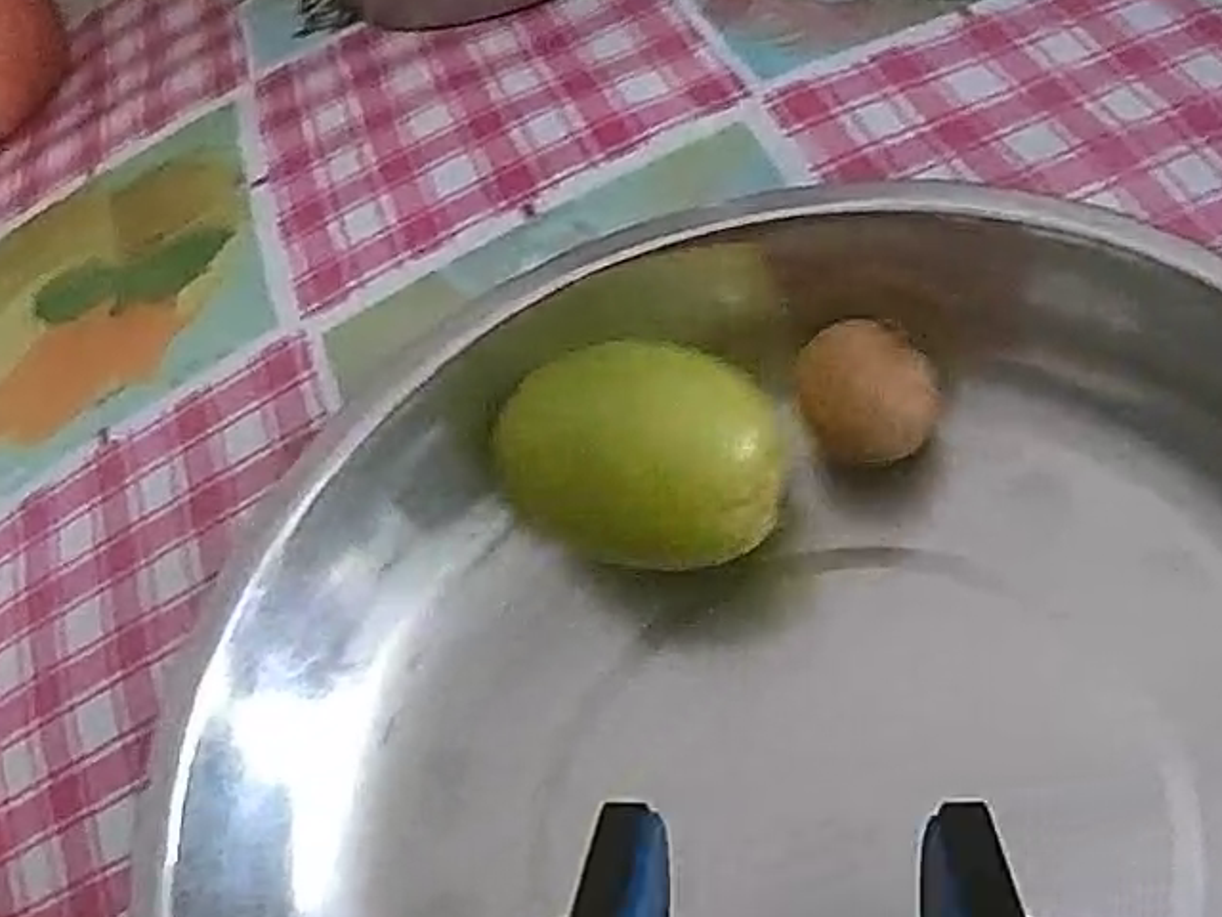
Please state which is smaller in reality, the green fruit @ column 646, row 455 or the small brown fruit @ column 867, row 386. small brown fruit
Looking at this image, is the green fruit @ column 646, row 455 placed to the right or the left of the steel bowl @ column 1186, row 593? left
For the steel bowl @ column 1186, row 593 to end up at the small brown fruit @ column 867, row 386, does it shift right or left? left
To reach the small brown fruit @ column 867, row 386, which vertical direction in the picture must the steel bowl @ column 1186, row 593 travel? up
